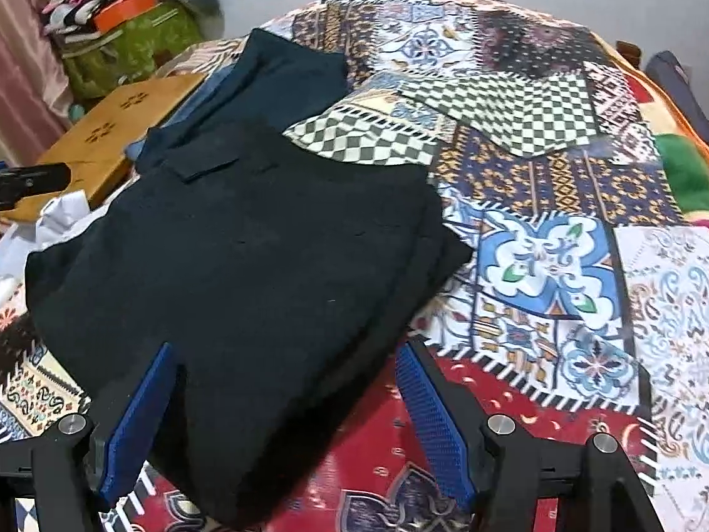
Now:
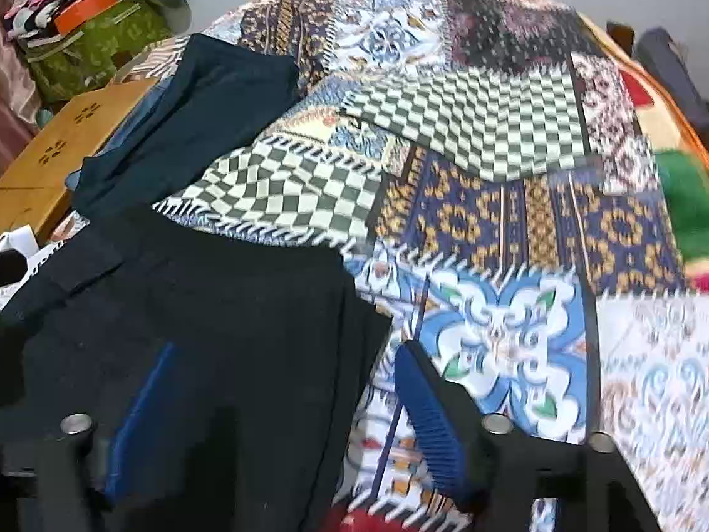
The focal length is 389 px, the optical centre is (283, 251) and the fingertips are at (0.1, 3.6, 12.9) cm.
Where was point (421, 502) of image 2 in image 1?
[509, 361]
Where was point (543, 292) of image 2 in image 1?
[572, 226]
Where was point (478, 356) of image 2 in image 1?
[529, 263]
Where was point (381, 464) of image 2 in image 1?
[470, 332]
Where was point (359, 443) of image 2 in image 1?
[452, 315]
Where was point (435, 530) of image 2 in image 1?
[521, 388]
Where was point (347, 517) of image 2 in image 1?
[457, 365]
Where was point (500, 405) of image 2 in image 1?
[551, 301]
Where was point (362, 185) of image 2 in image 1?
[421, 147]
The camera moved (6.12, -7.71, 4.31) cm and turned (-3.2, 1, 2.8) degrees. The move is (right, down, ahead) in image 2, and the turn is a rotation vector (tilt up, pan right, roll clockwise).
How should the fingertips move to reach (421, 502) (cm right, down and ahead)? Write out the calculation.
In image 1: (509, 361)
Lens distortion: too large to triangulate
Depth: about 15.3 cm
Right of the camera: about 6.8 cm
Down from the camera: about 12.4 cm
From the fingertips = (right, down, depth) - fingertips = (6.8, 12.4, 15.3) - (0.1, 3.6, 12.9) = (6.7, 8.8, 2.4) cm
Between the fingers? no
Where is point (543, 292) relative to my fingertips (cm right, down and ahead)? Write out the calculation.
In image 1: (572, 226)
Lens distortion: too large to triangulate
Depth: about 22.5 cm
Right of the camera: about 18.1 cm
Down from the camera: about 2.9 cm
From the fingertips = (right, down, depth) - fingertips = (18.1, 2.9, 22.5) - (0.1, 3.6, 12.9) = (18.0, -0.7, 9.6) cm
Between the fingers? no
